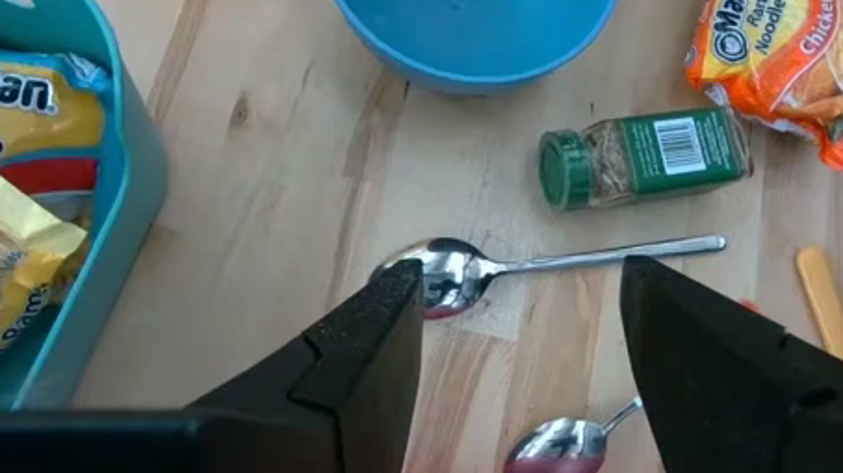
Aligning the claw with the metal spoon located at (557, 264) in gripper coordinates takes 3.7 centimeters right and 10.2 centimeters down.
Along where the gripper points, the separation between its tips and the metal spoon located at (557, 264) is 19.6 centimeters.
